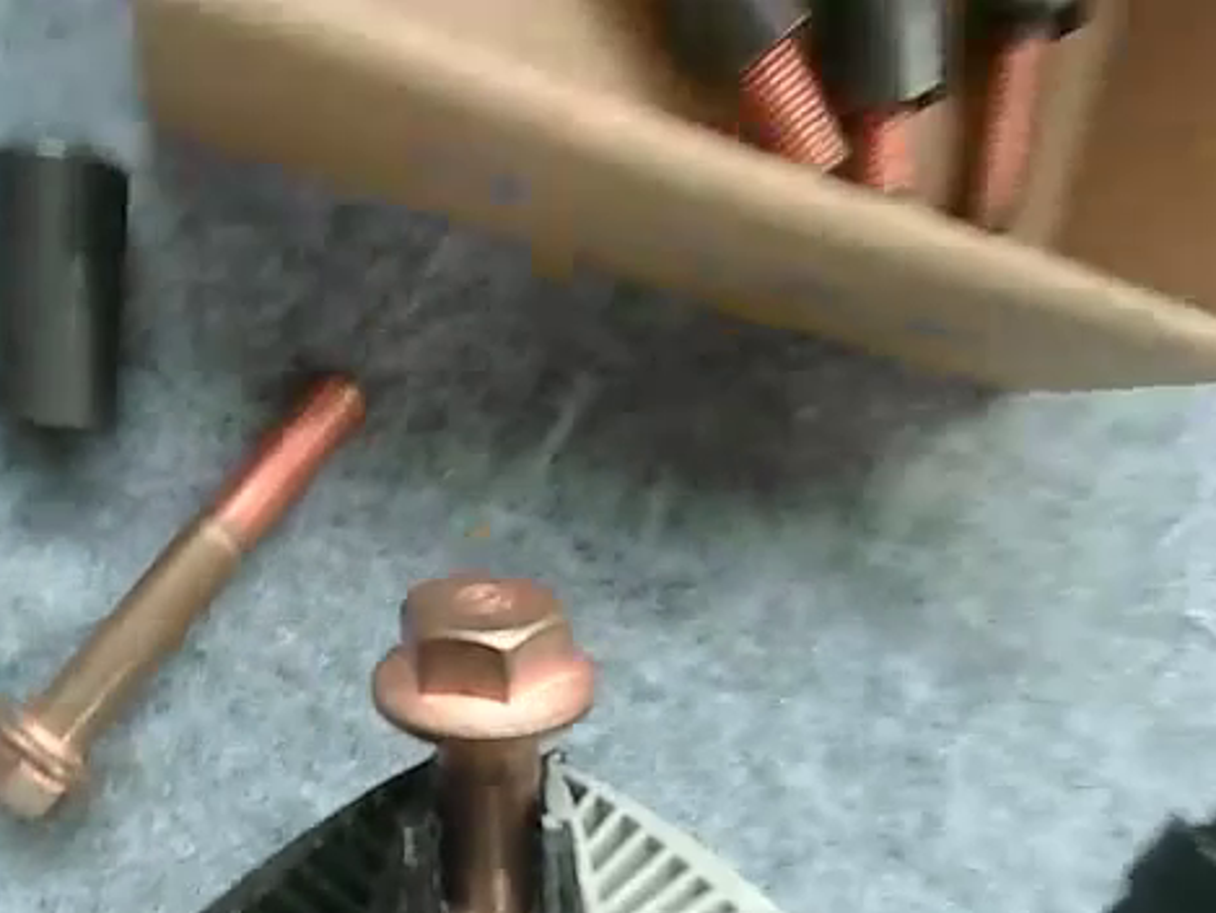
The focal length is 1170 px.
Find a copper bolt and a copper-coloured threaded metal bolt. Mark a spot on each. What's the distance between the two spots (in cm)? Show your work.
Copper bolt: at (27, 761), depth ~ 15.9 cm
Copper-coloured threaded metal bolt: at (781, 94), depth ~ 17.5 cm
Gap across the image ~ 14.4 cm
Depth gap = 17.5 - 15.9 = 1.6 cm
Straight-line distance = sqrt(gap across the image**2 + depth gap**2) = sqrt(14.4**2 + 1.6**2) = 14.5 cm
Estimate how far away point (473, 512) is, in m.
0.19
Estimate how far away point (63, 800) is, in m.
0.17
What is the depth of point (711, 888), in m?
0.11
